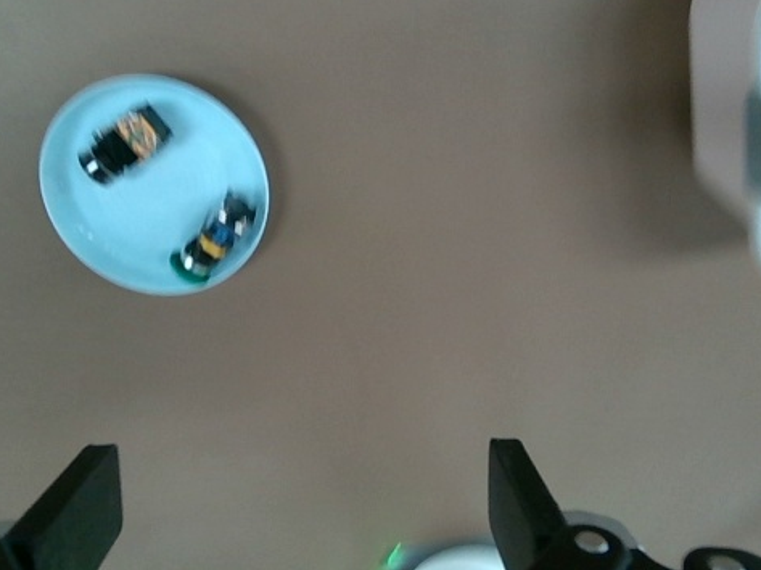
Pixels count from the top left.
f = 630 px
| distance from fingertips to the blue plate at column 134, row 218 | 41 cm |
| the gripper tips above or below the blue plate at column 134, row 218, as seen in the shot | below |
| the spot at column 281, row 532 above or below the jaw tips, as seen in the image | below |
